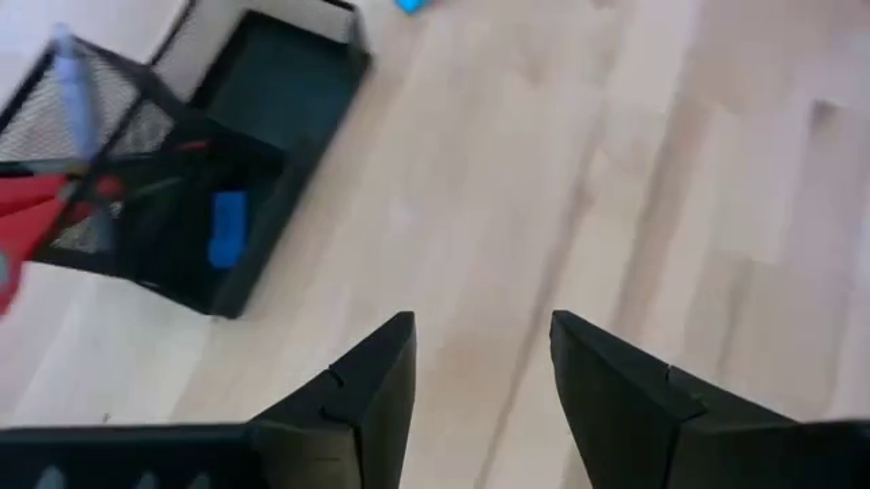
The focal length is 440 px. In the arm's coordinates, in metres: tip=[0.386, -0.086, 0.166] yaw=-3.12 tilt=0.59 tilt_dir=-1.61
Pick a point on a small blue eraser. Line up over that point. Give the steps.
Small blue eraser: at (231, 201)
Where the gripper would land: (444, 345)
Offset right in the image ≈ -0.141 m
Offset up in the image ≈ 0.092 m
Image right, in the arm's axes = (cos(yaw), sin(yaw)) = (cos(-3.12), sin(-3.12)) = (-1.000, -0.022)
Image up, in the arm's axes = (-sin(yaw), cos(yaw)) = (0.022, -1.000)
Move = offset right * image right + offset up * image up = -0.141 * (-1.000, -0.022) + 0.092 * (0.022, -1.000) = (0.143, -0.089) m
Goal = tip + move = (0.386, -0.086) + (0.143, -0.089) = (0.529, -0.175) m
Distance to move = sqrt(0.143^2 + (-0.089)^2) = 0.168 m
Lined up before the move (within 0.02 m)? 0.168 >= 0.02, so no
